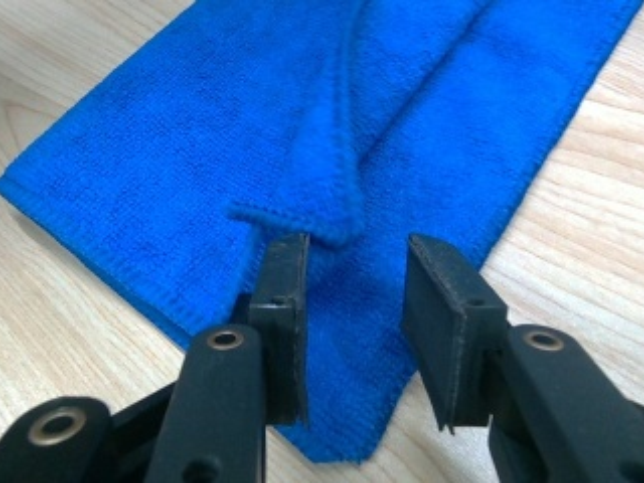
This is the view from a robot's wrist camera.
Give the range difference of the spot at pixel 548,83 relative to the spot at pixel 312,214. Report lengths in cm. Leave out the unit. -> 3.4
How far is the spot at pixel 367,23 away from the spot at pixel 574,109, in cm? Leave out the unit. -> 8.2
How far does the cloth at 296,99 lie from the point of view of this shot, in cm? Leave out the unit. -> 15.8
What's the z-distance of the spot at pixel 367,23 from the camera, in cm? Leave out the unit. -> 16.7
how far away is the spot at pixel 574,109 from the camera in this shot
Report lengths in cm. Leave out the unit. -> 15.2
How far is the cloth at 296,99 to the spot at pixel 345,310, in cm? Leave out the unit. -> 8.6
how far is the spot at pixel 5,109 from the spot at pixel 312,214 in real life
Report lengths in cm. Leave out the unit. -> 15.4
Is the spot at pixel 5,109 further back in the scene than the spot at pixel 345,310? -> Yes.
